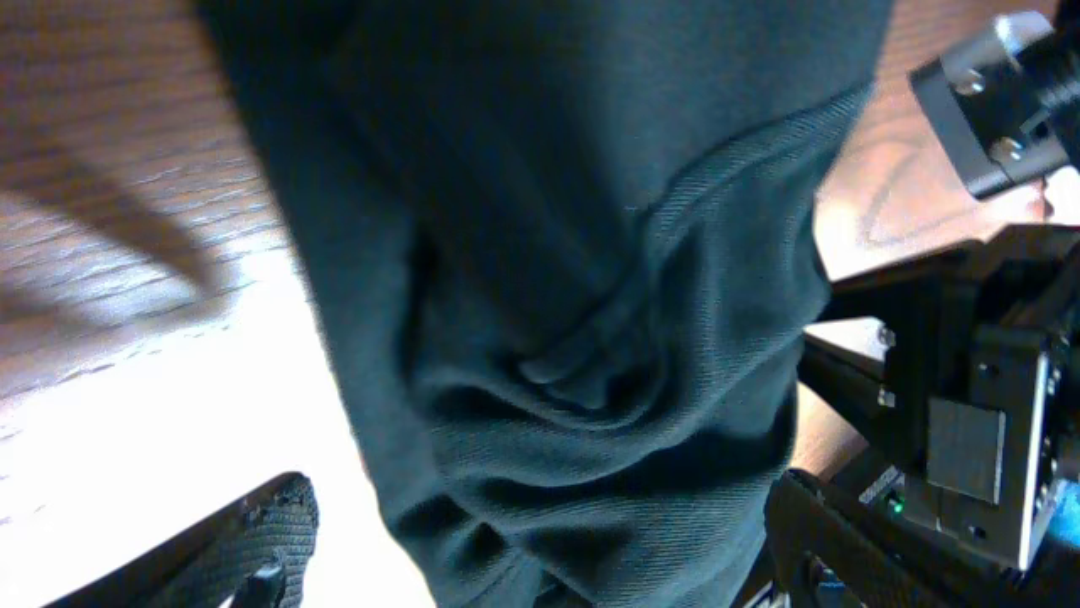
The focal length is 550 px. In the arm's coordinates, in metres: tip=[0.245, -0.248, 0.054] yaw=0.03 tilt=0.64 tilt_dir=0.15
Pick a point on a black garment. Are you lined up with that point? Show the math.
Black garment: pixel (503, 355)
Where the gripper would land, going straight down: (401, 363)
Offset right in the image ≈ 0.014 m
Offset up in the image ≈ 0.010 m
Image right, in the arm's axes = (cos(yaw), sin(yaw)) = (cos(0.03), sin(0.03)) = (1.000, 0.030)
Image up, in the arm's axes = (-sin(yaw), cos(yaw)) = (-0.030, 1.000)
Move = offset right × image right + offset up × image up = 0.014 × (1.000, 0.030) + 0.010 × (-0.030, 1.000) = (0.014, 0.010) m
Goal = tip + move = (0.245, -0.248) + (0.014, 0.010) = (0.259, -0.238) m
Distance to move = √(0.014² + 0.010²) = 0.017 m
Lined up (within 0.02 m)? 0.017 < 0.02, so yes
